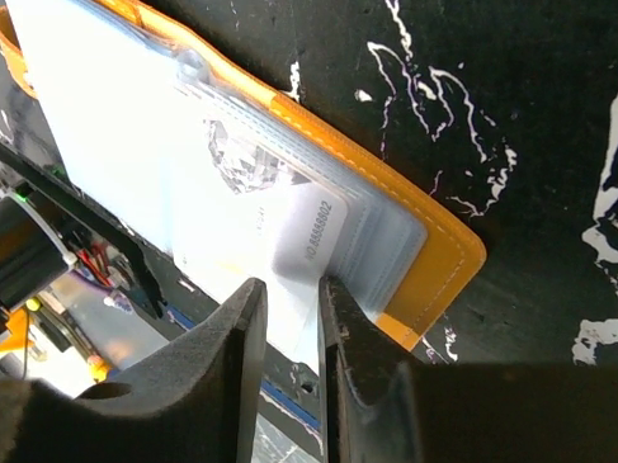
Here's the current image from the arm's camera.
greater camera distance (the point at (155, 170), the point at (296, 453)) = the point at (296, 453)
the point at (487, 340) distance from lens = 13 cm
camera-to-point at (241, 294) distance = 13 cm
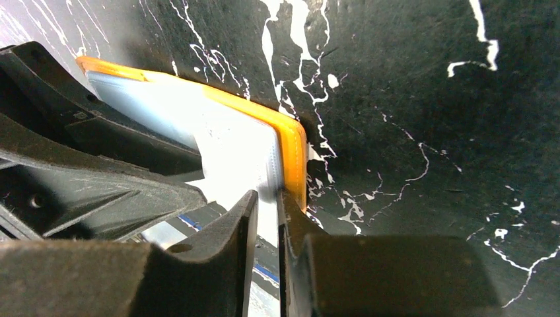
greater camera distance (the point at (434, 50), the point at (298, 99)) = the point at (298, 99)
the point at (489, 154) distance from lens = 8 cm
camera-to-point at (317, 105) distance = 10 cm
